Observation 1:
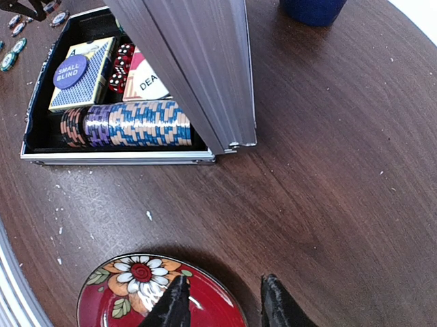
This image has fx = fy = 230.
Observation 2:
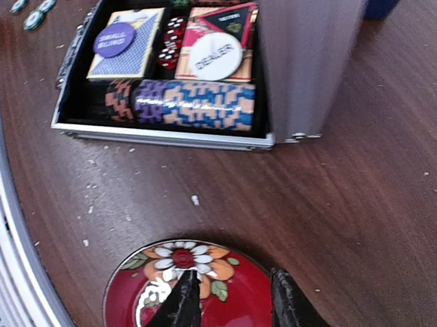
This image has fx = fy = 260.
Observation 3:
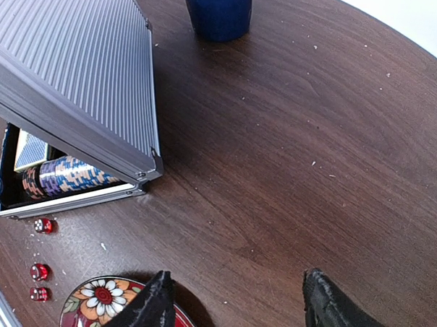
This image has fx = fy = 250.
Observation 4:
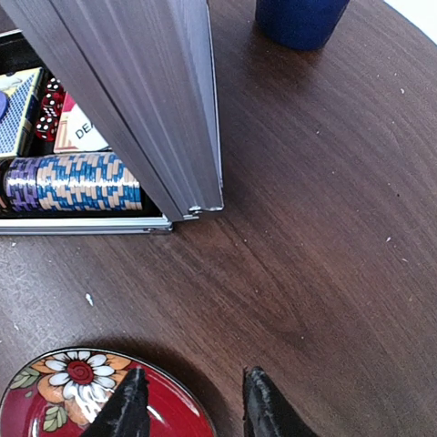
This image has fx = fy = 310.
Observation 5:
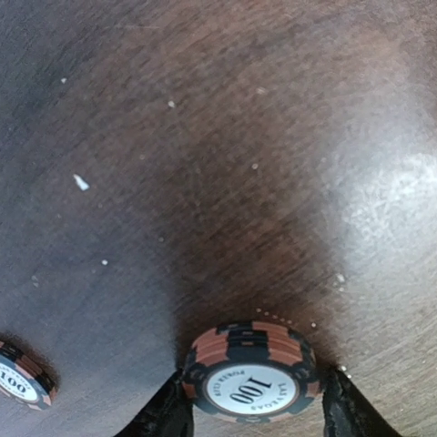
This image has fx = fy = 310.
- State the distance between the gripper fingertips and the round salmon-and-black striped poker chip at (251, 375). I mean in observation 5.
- 22 millimeters.
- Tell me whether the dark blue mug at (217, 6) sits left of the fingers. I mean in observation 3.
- Yes.
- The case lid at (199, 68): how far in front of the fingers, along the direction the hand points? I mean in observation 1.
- 18 millimeters.
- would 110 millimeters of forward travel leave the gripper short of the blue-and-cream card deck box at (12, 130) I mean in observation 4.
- Yes.
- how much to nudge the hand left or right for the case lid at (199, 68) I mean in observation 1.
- Left 9 millimeters.
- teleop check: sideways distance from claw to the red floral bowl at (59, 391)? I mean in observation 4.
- Left 92 millimeters.
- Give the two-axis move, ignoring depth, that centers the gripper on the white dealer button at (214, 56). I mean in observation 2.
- Left 17 millimeters, up 72 millimeters.
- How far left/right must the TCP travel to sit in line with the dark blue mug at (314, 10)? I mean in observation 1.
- Right 108 millimeters.
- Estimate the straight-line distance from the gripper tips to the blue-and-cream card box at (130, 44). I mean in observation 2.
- 230 millimeters.
